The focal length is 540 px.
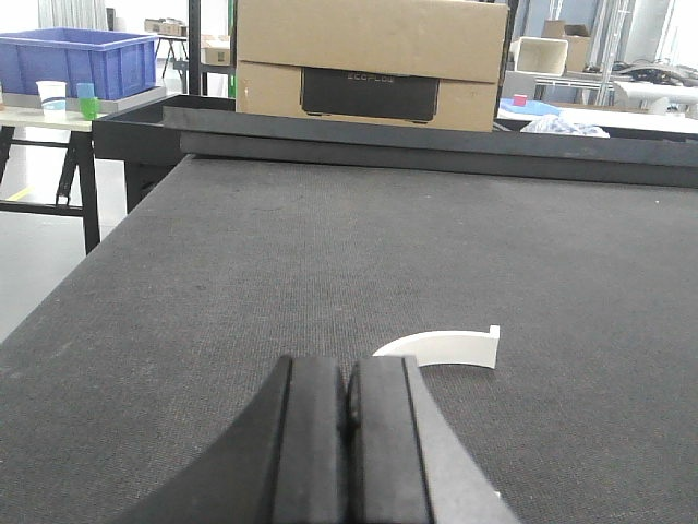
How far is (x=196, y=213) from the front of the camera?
68.1 cm

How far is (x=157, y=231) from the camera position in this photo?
0.617 m

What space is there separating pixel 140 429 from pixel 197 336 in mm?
104

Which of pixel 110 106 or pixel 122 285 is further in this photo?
pixel 110 106

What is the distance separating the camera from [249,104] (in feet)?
3.038

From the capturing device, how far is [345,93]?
3.056 ft

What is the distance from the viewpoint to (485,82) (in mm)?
941

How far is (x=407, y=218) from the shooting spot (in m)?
0.719

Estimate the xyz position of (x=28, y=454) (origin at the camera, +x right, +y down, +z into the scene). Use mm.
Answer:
(-171, 121, 302)

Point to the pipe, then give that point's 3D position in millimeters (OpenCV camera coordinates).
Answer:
(446, 347), at (83, 83, 405)

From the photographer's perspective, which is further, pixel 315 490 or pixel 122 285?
pixel 122 285

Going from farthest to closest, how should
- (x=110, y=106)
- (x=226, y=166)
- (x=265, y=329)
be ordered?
(x=110, y=106) > (x=226, y=166) > (x=265, y=329)

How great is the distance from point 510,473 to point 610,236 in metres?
0.497

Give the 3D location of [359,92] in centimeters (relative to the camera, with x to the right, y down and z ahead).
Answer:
(4.0, -25.2, 93.2)

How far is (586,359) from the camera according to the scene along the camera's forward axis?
1.418 feet

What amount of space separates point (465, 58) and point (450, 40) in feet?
0.126

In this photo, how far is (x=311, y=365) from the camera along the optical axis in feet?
0.334

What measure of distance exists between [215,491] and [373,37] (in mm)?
916

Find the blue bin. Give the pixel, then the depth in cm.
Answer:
(76, 60), 138.3 cm
